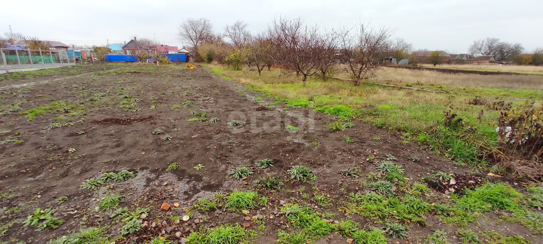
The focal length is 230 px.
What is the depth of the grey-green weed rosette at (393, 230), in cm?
242.7
